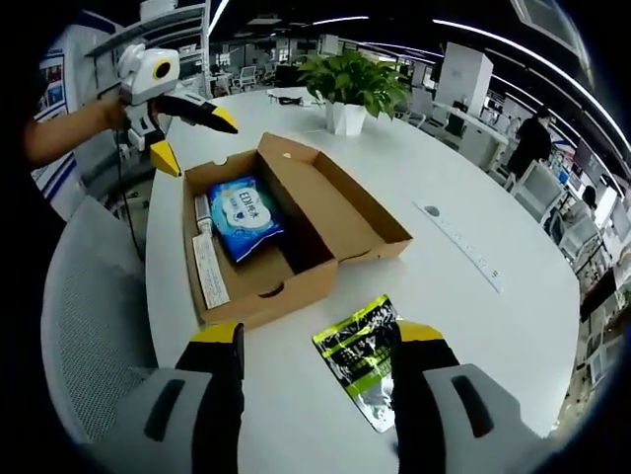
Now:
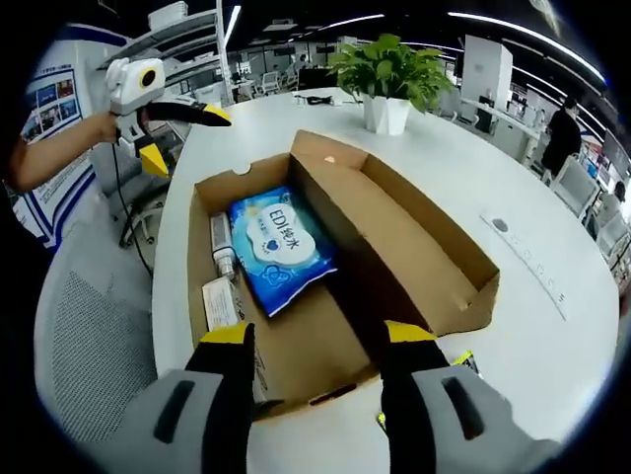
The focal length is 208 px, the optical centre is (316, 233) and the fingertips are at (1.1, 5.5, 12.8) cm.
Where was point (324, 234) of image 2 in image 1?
[278, 209]
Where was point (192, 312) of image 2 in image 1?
[187, 255]
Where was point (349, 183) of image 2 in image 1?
[298, 173]
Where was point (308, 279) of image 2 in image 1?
[263, 237]
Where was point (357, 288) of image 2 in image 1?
[296, 243]
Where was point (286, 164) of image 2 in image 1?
[253, 158]
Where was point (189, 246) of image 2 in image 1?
[183, 216]
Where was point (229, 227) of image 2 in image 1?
[209, 204]
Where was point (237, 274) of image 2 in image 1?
[213, 236]
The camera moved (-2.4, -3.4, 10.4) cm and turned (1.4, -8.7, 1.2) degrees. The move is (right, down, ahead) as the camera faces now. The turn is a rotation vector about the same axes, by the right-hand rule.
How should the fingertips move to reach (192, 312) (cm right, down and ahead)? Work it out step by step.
Match in image 1: (187, 255)
Lens distortion: too large to triangulate
Depth by eye ≈ 13.4 cm
Right of the camera ≈ -9.7 cm
Down from the camera ≈ 6.2 cm
From the fingertips = (right, down, depth) − fingertips = (-9.7, 6.2, 13.4) − (1.1, 5.5, 12.8) = (-10.8, 0.7, 0.6) cm
Would the fingertips close on that exact spot? no
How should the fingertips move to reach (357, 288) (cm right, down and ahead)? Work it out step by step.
Match in image 1: (296, 243)
Lens distortion: small
Corrected for the turn = (296, 243) rotated by (-1.4, 8.7, -1.2) degrees = (328, 248)
Shift in y = 248 − 288 = -40 px
Pixels from centre = 248 − 233 = 15 px
Depth = (focal length × move down − pixels from centre × move ahead) ÷ shift = (208 × (-3.4) − 15 × 10.4) ÷ (-40) = (-707.2 − 156) ÷ (-40) = -863.2 ÷ (-40) = 21.6 cm
Right of the camera ≈ 4.4 cm
Down from the camera ≈ 5.9 cm
From the fingertips = (right, down, depth) − fingertips = (4.4, 5.9, 21.6) − (1.1, 5.5, 12.8) = (3.3, 0.4, 8.8) cm
Would the fingertips close on that exact spot? no
